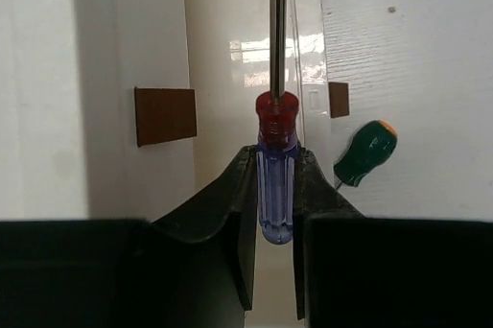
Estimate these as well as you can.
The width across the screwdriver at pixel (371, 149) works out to 2.9 cm.
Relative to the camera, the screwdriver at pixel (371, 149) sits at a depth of 31.1 cm.
